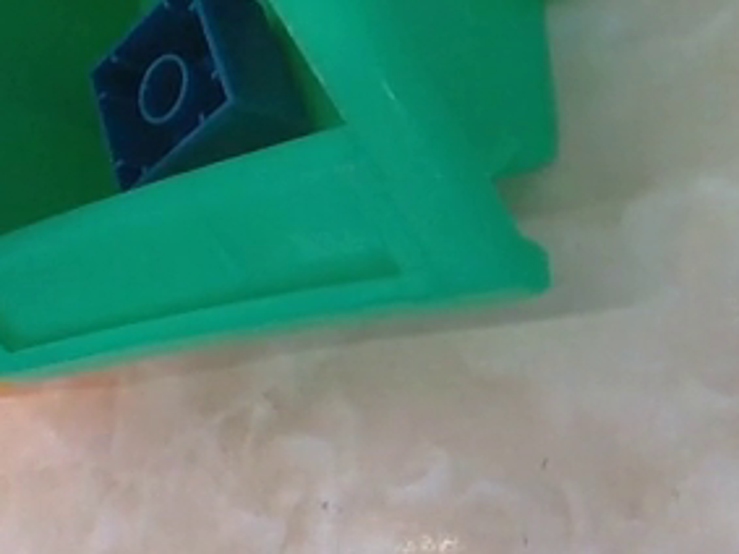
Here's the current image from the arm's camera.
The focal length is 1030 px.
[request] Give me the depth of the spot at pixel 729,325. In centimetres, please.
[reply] I'd say 13.8 cm.
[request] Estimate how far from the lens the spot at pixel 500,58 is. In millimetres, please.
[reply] Looks like 145 mm.
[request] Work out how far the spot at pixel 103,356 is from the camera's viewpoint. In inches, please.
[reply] Roughly 6.8 in.
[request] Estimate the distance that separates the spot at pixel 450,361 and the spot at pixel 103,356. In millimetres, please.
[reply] My estimate is 58 mm.
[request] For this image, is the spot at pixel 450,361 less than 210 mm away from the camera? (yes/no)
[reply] yes
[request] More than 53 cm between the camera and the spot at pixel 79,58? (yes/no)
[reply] no
